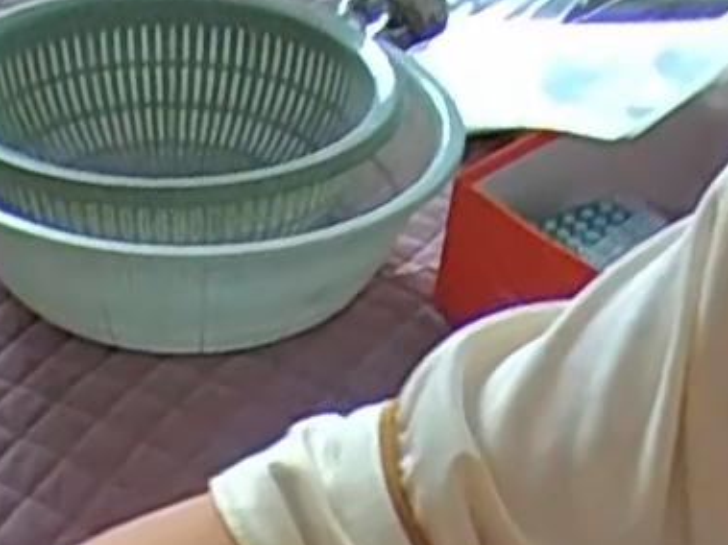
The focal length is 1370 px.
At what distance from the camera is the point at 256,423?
2.507ft

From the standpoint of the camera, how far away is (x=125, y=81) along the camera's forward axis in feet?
3.056

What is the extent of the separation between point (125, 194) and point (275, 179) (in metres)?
0.081

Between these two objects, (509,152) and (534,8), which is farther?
(534,8)

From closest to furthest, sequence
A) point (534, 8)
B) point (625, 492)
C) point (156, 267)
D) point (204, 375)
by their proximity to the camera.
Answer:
point (625, 492) → point (156, 267) → point (204, 375) → point (534, 8)

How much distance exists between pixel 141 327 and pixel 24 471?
4.09 inches

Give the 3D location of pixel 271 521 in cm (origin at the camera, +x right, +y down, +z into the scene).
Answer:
(-2.0, 5.3, 29.3)

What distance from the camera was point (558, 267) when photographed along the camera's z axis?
86.4 cm

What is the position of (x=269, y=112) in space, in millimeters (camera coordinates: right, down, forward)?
(-66, -112, 953)

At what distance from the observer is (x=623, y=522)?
10.53 inches

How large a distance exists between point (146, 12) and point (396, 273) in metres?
0.249

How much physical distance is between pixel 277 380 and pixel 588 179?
236mm

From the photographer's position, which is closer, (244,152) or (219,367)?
(219,367)

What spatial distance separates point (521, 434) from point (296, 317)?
510 mm

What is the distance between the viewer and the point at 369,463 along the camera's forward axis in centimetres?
29.9

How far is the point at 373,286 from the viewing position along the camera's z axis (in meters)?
0.839

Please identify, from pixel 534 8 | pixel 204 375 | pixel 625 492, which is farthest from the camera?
pixel 534 8

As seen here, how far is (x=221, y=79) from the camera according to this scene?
94.0 cm

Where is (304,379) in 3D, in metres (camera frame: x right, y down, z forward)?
(-0.034, 0.061, 0.788)

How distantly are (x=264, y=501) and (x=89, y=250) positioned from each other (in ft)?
1.427

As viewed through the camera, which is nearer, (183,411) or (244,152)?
(183,411)

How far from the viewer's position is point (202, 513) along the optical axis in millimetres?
314

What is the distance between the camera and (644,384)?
269 millimetres
